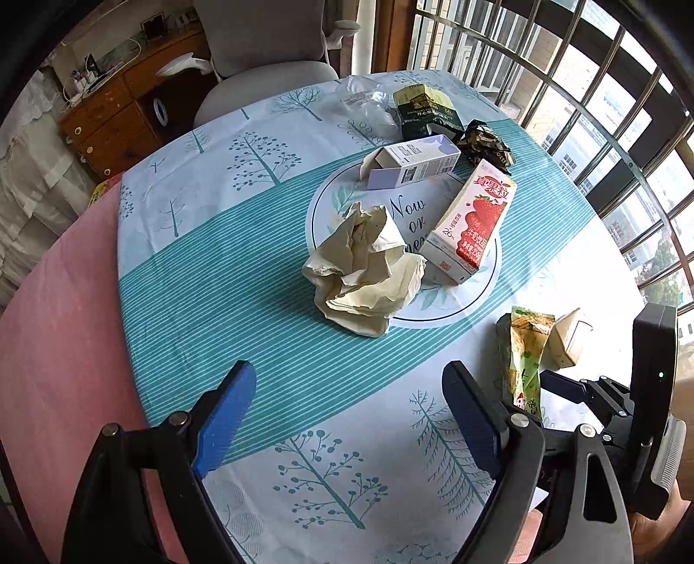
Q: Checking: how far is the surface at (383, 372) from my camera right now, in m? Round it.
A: 0.21 m.
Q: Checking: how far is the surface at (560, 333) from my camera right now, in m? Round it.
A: 0.19 m.
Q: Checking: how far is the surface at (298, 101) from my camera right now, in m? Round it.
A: 0.33 m.
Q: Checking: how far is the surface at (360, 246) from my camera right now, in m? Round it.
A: 0.18 m.
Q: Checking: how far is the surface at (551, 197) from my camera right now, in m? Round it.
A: 0.28 m.
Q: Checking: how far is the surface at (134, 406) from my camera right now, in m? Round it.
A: 0.20 m.
